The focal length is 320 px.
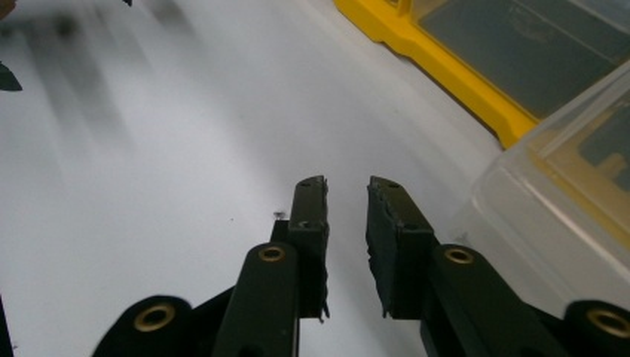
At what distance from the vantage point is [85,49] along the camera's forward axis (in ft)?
0.86

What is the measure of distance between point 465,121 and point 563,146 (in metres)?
0.06

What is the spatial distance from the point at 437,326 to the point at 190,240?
0.16 m

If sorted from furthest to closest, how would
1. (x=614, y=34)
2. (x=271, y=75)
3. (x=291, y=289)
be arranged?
1. (x=271, y=75)
2. (x=614, y=34)
3. (x=291, y=289)

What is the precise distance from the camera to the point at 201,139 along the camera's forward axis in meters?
0.22

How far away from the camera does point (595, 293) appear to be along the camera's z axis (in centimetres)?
16.2

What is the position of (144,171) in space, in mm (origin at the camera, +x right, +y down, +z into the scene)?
(-111, -5, 211)

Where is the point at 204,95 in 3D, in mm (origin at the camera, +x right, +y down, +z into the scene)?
(-79, -60, 233)

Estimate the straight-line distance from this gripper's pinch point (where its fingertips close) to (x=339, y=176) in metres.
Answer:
0.09

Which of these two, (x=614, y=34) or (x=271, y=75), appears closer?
(x=614, y=34)

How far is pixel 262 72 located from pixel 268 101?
0.03m

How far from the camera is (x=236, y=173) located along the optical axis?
0.675ft

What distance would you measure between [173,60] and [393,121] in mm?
174

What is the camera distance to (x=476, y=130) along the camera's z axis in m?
0.20

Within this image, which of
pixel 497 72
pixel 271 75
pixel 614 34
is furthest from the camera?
pixel 271 75

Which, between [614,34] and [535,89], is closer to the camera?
[614,34]

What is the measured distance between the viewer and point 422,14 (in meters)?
0.20

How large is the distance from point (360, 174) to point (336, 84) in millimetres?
72

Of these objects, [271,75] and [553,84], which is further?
[271,75]

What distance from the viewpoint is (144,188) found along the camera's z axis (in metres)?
0.21

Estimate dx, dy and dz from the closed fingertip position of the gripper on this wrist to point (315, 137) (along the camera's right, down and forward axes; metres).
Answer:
(-0.008, -0.036, 0.099)

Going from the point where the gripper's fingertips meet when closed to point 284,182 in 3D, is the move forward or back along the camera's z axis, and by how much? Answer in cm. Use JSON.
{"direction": "forward", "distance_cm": 8.8}

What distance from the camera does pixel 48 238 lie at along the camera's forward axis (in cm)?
19.8

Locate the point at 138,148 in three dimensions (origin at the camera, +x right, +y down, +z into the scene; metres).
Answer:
(-0.119, -0.022, 0.219)

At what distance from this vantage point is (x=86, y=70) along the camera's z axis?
0.25m

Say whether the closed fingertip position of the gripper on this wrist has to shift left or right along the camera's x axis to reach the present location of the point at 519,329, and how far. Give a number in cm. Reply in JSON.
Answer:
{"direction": "right", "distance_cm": 2.4}

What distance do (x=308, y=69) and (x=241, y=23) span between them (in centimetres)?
7.6
